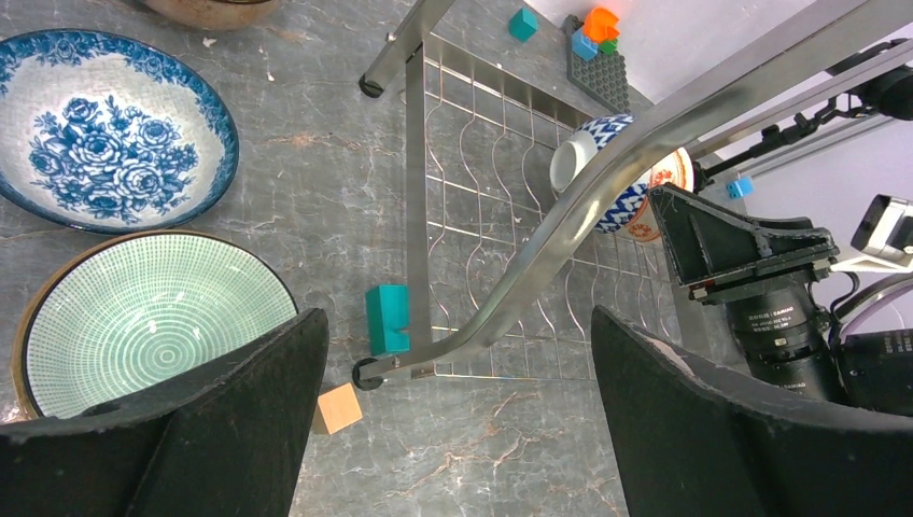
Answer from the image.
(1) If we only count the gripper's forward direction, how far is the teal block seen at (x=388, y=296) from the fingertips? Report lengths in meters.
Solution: 0.120
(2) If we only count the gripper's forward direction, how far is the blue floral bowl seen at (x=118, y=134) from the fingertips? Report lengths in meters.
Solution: 0.161
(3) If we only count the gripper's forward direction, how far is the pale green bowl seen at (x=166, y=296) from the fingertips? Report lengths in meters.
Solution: 0.066
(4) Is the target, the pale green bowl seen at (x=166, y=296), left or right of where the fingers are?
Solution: left
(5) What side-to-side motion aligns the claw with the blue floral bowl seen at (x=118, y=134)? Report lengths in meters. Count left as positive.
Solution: +0.210
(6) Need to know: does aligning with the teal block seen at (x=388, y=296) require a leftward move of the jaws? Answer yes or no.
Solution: yes
